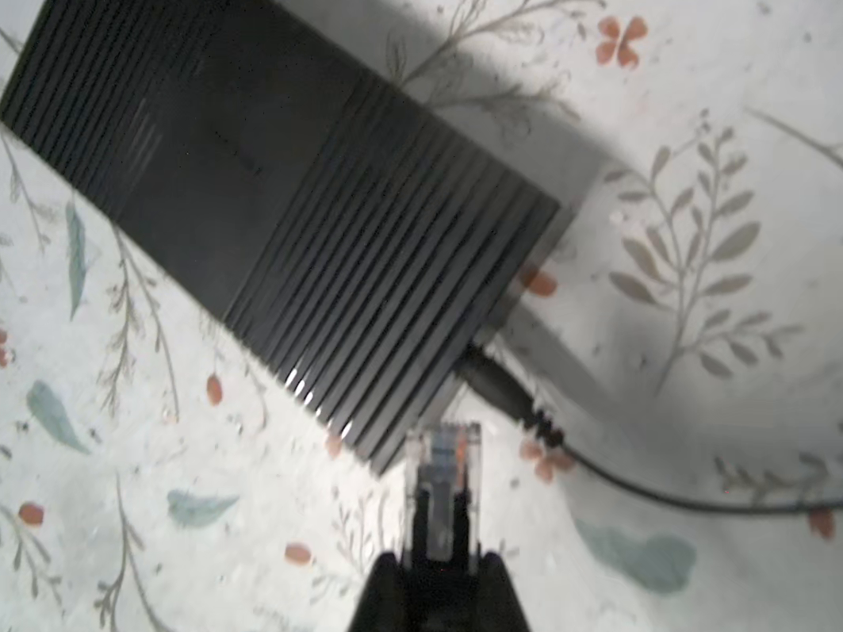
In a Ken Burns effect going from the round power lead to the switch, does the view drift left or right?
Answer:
Left
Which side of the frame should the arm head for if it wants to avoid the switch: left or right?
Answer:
Right
